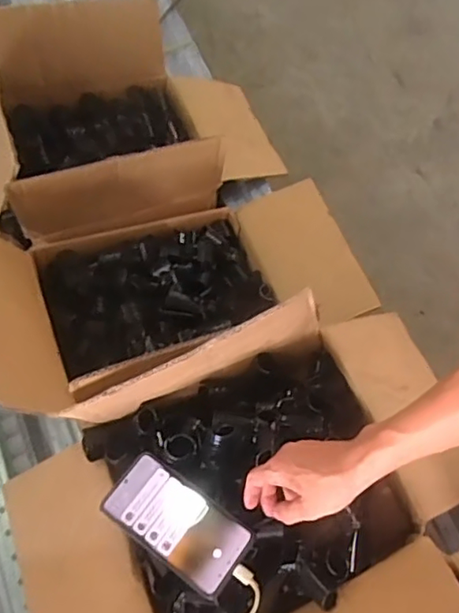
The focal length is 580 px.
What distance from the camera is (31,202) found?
0.81 meters

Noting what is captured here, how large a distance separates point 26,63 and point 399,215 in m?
0.70

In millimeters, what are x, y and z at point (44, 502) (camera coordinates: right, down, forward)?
(-211, 229, 732)

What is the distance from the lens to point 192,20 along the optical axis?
1.41 metres

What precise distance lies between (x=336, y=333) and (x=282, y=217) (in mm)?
256

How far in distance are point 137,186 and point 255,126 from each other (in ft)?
1.01

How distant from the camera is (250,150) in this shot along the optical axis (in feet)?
3.28

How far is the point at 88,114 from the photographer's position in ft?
3.42

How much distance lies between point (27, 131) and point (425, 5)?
98.4 cm

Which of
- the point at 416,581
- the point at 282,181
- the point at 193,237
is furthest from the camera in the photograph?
the point at 282,181

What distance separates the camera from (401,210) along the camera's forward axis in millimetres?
1128

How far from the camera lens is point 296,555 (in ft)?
2.05

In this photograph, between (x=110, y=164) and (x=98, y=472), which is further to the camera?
(x=110, y=164)

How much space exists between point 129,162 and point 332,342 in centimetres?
37.3

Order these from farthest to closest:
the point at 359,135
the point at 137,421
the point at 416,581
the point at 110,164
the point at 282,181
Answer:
the point at 359,135, the point at 282,181, the point at 110,164, the point at 137,421, the point at 416,581

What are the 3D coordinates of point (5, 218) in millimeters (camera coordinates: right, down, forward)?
(-312, -129, 896)

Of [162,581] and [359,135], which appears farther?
[359,135]

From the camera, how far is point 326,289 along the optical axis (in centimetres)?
92.7

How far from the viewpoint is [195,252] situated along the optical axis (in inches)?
35.25

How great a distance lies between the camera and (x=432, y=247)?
1.09 metres

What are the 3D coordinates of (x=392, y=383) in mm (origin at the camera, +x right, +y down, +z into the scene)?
(212, 98, 723)

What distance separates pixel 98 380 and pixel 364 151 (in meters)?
0.81
